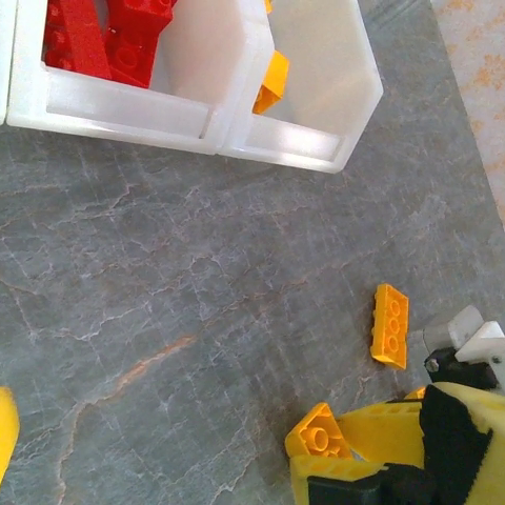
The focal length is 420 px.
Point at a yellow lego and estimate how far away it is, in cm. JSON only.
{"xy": [391, 304], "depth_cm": 34.4}
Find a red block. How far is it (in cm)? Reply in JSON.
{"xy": [74, 41], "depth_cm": 20.8}
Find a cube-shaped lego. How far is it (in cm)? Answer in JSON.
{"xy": [315, 436], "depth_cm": 25.7}
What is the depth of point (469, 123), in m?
0.604
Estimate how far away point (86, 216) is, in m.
0.227
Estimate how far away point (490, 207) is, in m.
0.562
